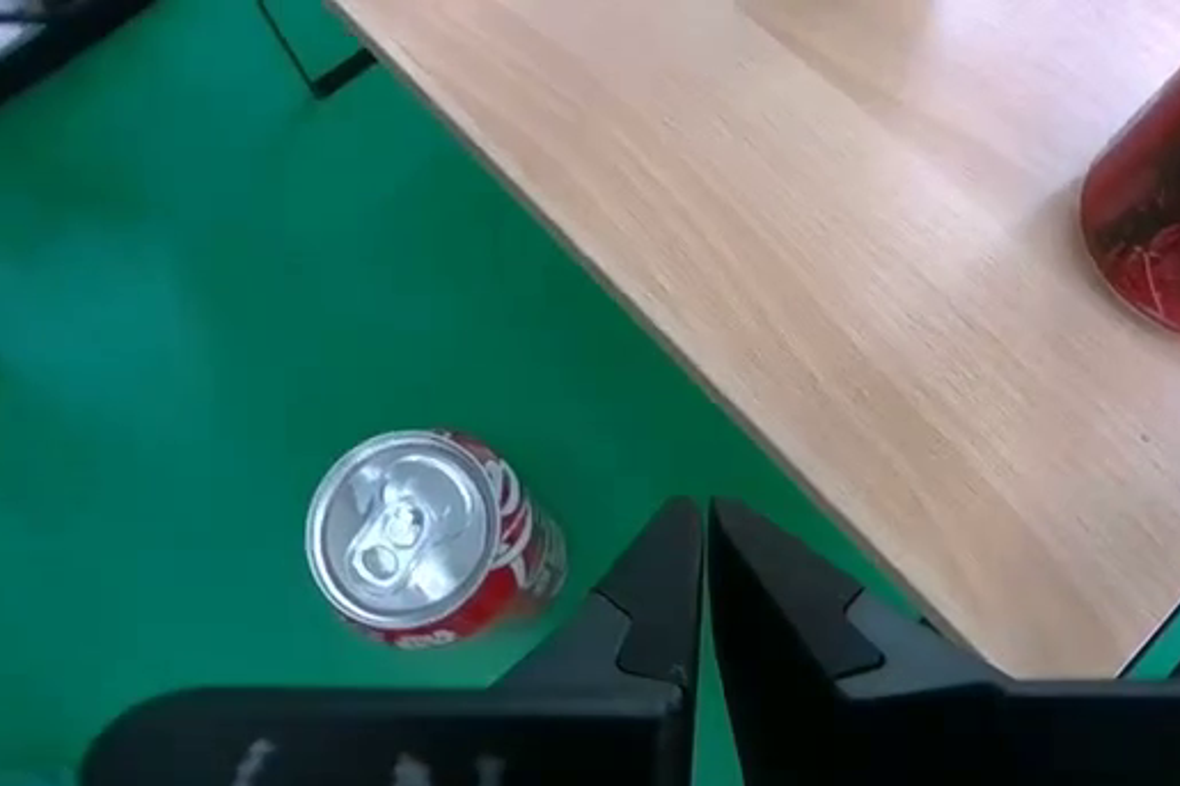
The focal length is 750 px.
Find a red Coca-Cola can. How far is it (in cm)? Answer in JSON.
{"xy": [434, 546], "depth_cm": 20.4}
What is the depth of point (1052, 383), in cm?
18.9
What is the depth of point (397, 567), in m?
0.203
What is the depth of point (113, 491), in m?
0.332
